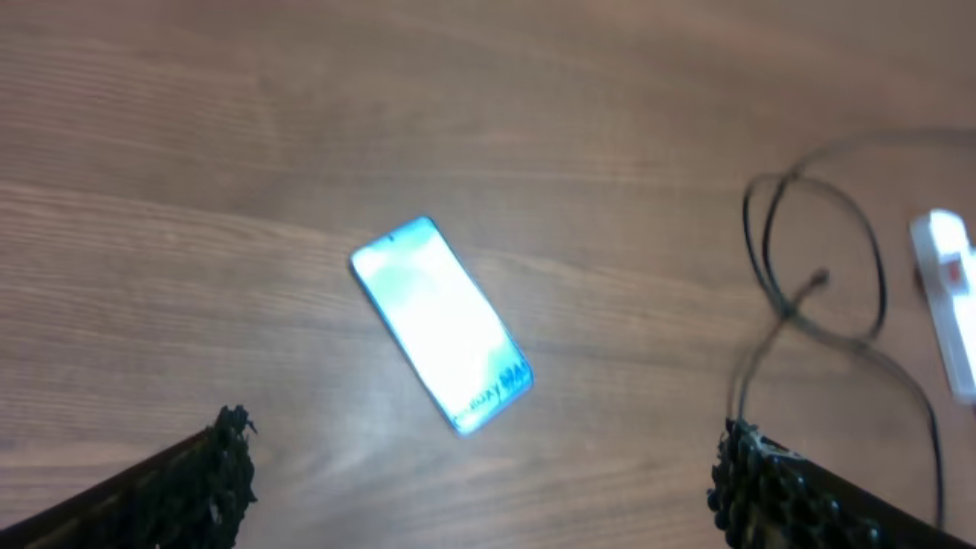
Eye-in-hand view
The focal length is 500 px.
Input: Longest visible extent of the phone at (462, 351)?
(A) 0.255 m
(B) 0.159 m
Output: B
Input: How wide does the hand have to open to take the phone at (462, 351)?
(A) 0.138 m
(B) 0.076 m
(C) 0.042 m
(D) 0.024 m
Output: B
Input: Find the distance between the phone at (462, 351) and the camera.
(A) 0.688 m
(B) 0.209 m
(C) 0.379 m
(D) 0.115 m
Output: C
